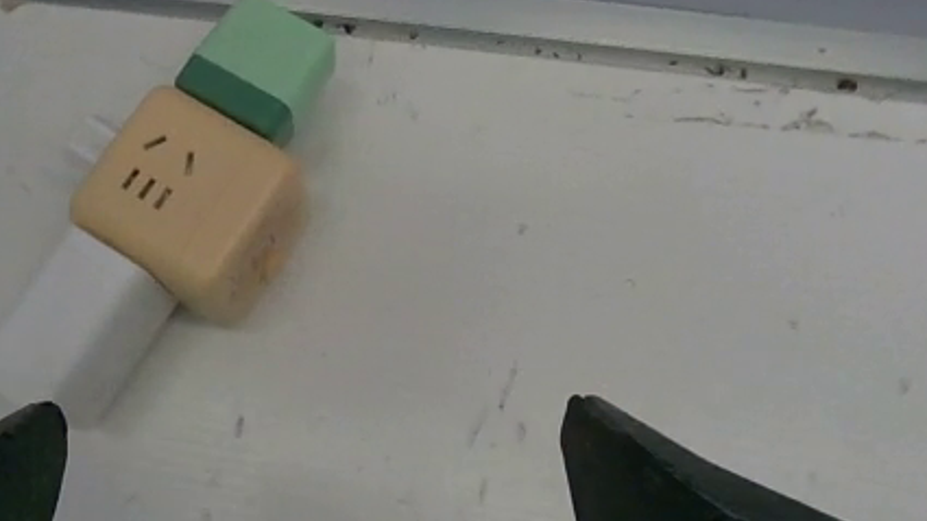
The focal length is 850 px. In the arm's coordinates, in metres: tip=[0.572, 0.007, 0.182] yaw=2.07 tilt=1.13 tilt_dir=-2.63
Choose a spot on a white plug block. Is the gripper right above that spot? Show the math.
White plug block: pixel (90, 317)
Spot straight below the gripper: (348, 466)
Error right in the image: about -0.079 m
Error up in the image: about 0.042 m
Image right, in the arm's axes = (cos(yaw), sin(yaw)) = (cos(2.07), sin(2.07)) = (-0.479, 0.878)
Image up, in the arm's axes = (-sin(yaw), cos(yaw)) = (-0.878, -0.479)
Move = error right * image right + error up * image up = -0.079 * (-0.479, 0.878) + 0.042 * (-0.878, -0.479) = (0.001, -0.089) m
New position = tip + move = (0.572, 0.007) + (0.001, -0.089) = (0.573, -0.082) m
Length of the move = sqrt(0.001^2 + (-0.089)^2) = 0.089 m
Lined up (within 0.02 m)? 0.089 >= 0.02, so no
